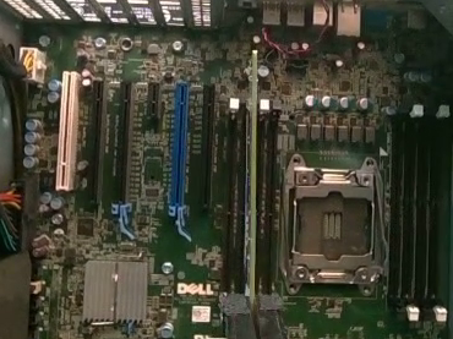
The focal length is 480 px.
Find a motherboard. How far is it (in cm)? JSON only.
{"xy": [185, 148], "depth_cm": 35.7}
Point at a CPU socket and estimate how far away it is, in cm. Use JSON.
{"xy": [332, 230], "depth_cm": 36.0}
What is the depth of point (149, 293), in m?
0.354
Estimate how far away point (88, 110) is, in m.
0.361
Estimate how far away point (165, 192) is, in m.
0.360
